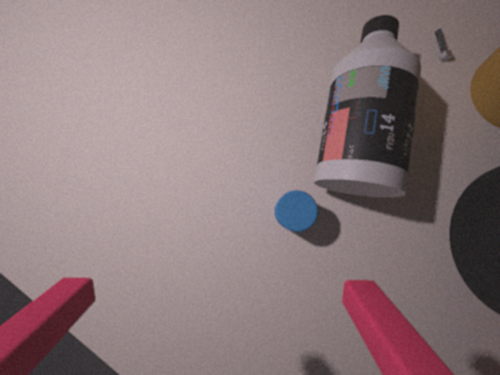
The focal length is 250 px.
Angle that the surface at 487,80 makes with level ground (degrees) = 81
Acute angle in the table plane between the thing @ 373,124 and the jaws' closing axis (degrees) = 80
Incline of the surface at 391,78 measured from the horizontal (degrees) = 2
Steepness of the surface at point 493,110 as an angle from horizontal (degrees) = 81
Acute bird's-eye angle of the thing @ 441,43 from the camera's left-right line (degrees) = 80
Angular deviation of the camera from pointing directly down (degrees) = 8
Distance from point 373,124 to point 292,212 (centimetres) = 8.9
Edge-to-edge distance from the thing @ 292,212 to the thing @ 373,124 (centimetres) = 1.2
